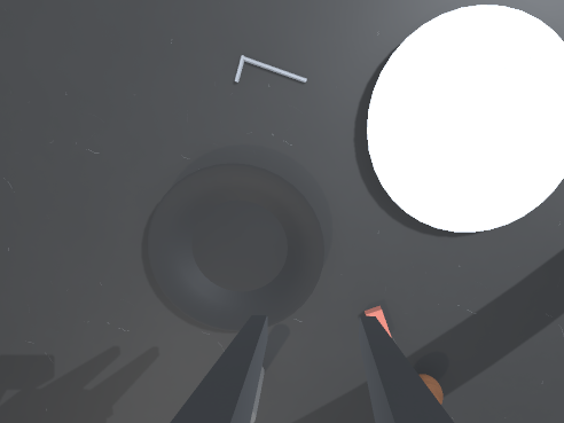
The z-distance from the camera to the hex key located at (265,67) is 0.316 m.
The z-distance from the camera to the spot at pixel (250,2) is 0.309 m.
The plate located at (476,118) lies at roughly 0.307 m from the camera.
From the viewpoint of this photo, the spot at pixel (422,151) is 0.318 m away.
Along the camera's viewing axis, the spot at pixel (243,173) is 0.326 m out.
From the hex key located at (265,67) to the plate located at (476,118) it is 0.227 m.
